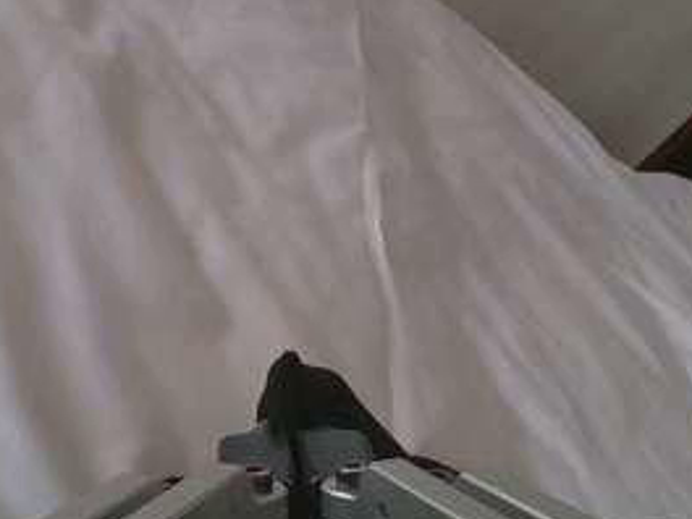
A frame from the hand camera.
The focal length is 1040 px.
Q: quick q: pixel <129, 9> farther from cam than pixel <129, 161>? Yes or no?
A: yes
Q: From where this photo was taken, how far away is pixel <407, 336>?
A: About 53.8 cm from the camera.
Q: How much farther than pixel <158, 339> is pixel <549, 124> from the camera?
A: Pixel <549, 124> is 89.9 cm farther back.
